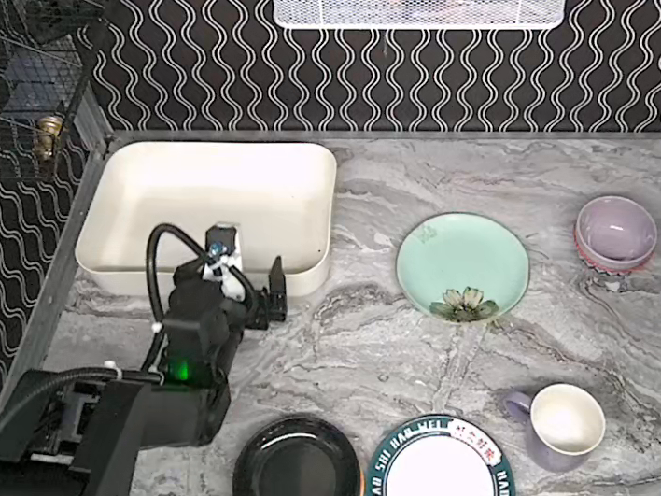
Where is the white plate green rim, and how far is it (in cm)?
(443, 488), 85.4 cm
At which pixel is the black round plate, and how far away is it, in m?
(284, 476), 0.844 m
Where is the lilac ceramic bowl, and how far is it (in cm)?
(612, 233), 104.7 cm
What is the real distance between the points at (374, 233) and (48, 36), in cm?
53.5
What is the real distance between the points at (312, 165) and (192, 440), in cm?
53.2
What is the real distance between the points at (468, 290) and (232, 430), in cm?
37.8
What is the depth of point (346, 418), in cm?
91.4
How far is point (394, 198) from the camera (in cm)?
114.4
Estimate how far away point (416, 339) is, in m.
0.980
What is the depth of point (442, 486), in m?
0.856
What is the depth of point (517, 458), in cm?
87.8
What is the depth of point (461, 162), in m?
1.201
